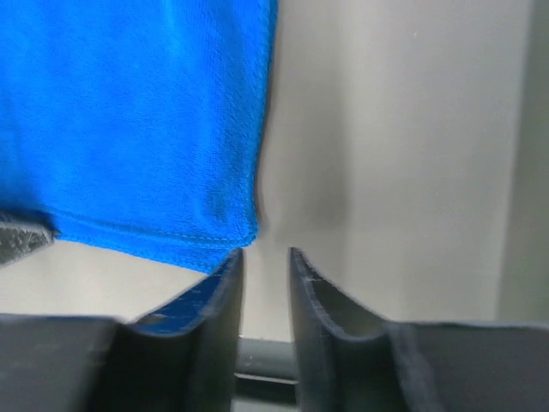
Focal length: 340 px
Is the distance from the camera to the blue towel seen at column 129, row 112 smaller than the distance from the camera to the spot at pixel column 539, row 297?

No.

quick q: the spot at pixel column 189, row 209 farther from cam than the spot at pixel column 216, row 304?

Yes.

Can you see whether the spot at pixel column 15, row 142 or the spot at pixel column 104, row 59 is farther from the camera?

spot at pixel column 15, row 142

Using depth, how far is the blue towel seen at column 129, row 112 from the spot at pixel column 189, row 209? (in mm) Leave out the unit.

56

Distance of the spot at pixel column 150, row 299 from the lens? (in mm) Leave out the unit.

196

